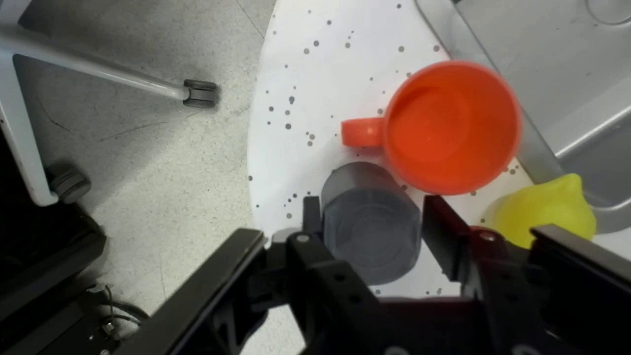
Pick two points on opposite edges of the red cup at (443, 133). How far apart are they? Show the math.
Real size ≈ 5.8 cm
Edges: (393, 167), (510, 89)
Size in pixels = √((510 - 393)² + (167 - 89)²) = 141 px
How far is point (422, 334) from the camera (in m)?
0.085
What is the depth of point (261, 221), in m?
0.214
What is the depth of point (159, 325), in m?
0.084
